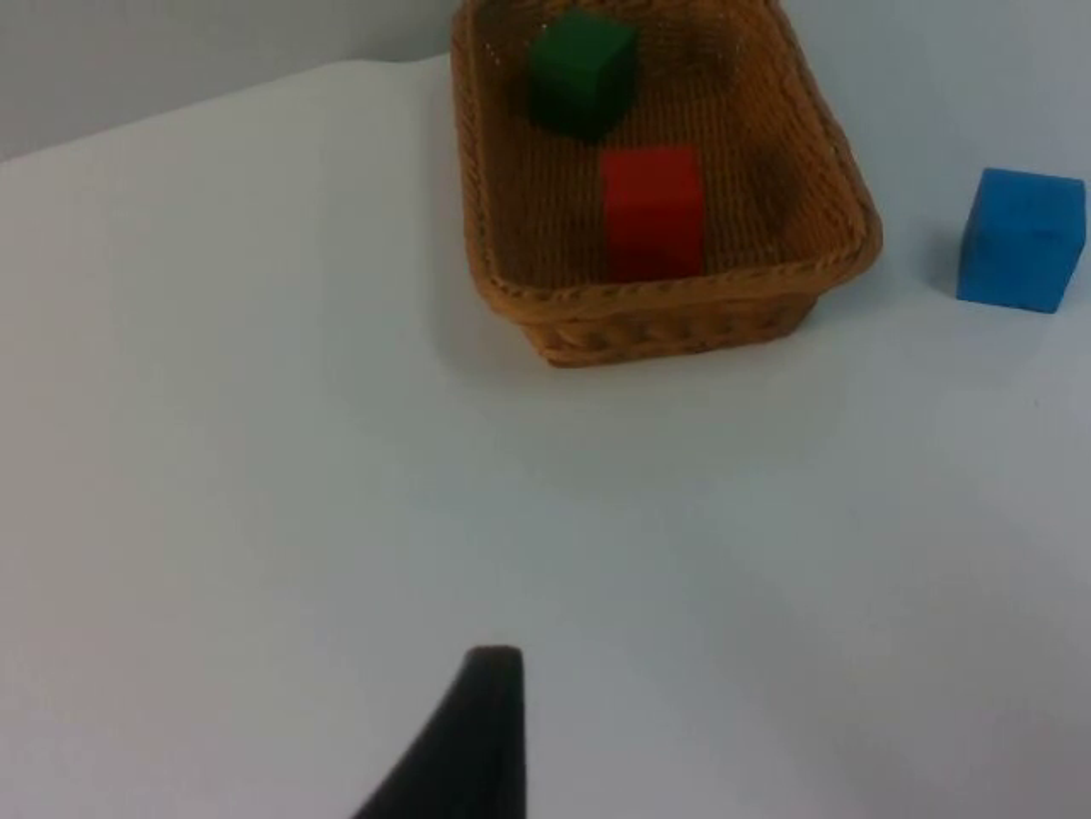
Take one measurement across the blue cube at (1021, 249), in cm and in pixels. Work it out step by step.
Real size ≈ 6.7 cm
Edges: (1014, 307), (1032, 175)
Size in the image = √((1032 − 1014)² + (307 − 175)²) = 133 px
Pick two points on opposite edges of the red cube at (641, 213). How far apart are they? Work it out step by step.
Real size ≈ 5.1 cm
Edges: (603, 216), (705, 210)
Size in the image = √((705 − 603)² + (216 − 210)²) = 102 px
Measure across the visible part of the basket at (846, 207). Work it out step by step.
Real size ≈ 19.7 cm
Edges: (462, 189), (852, 155)
Size in the image = √((852 − 462)² + (189 − 155)²) = 391 px
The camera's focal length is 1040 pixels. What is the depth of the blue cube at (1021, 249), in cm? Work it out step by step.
Distance = focal length × real size / size in the image = 1040 × 6.7 / 133 = 52.4 cm
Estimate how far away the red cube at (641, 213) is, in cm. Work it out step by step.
Distance = focal length × real size / size in the image = 1040 × 5.1 / 102 = 52.0 cm
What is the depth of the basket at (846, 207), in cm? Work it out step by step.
Distance = focal length × real size / size in the image = 1040 × 19.7 / 391 = 52.4 cm
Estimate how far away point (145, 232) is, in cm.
62.3
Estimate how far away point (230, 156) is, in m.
0.667
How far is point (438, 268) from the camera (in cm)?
59.1
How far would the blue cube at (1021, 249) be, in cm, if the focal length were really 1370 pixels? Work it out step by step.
Distance = focal length × real size / size in the image = 1370 × 6.7 / 133 = 69.0 cm
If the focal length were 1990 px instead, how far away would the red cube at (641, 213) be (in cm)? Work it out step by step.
Distance = focal length × real size / size in the image = 1990 × 5.1 / 102 = 99.5 cm
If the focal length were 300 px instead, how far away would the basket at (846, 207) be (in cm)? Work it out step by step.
Distance = focal length × real size / size in the image = 300 × 19.7 / 391 = 15.1 cm
